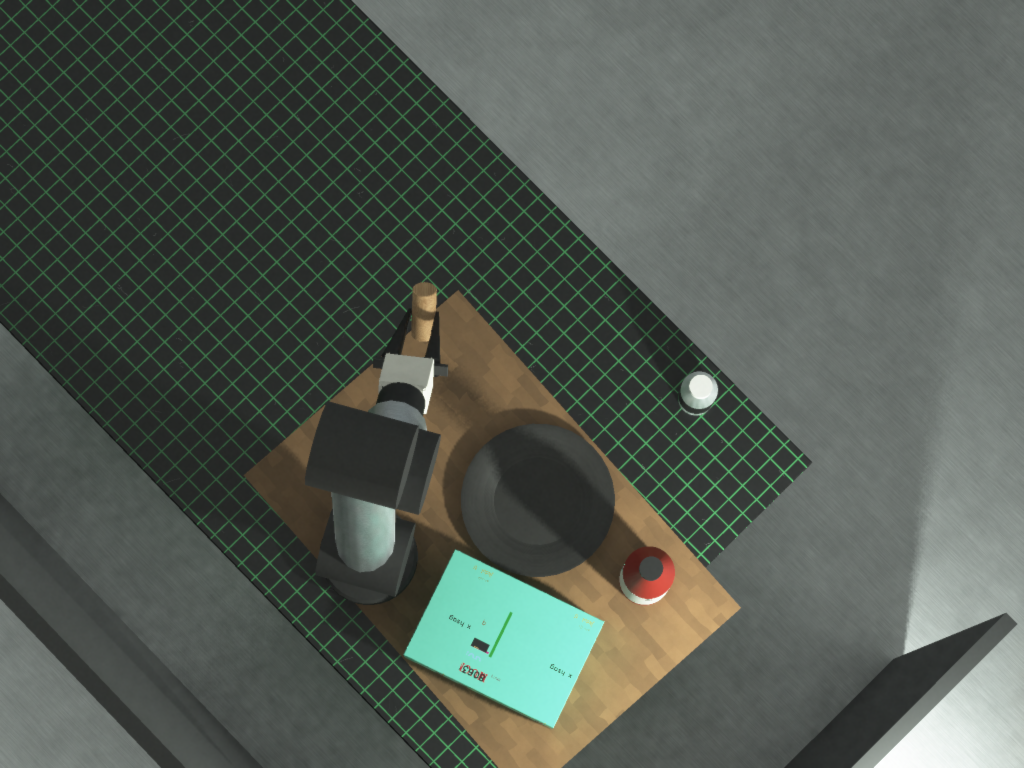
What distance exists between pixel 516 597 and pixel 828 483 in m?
1.132

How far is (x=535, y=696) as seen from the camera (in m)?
3.849

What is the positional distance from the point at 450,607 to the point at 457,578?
0.039 meters

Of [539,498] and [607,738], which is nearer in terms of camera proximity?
[539,498]

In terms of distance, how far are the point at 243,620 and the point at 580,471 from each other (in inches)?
41.94

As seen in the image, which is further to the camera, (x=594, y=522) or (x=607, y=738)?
(x=607, y=738)

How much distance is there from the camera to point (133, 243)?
4000 mm

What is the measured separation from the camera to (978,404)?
192.52 inches

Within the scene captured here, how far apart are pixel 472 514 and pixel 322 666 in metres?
0.969

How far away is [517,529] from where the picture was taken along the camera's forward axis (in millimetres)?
3941

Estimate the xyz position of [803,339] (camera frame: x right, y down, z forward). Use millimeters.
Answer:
(482, -74, 4904)

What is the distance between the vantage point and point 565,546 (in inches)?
154.82

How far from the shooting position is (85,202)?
4.008 meters

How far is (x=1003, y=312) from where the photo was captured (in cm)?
491.2

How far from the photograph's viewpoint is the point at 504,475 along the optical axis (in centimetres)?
395.1

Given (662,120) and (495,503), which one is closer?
(495,503)

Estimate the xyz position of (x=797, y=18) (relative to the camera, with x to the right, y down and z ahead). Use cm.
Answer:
(47.9, -61.4, 498.4)
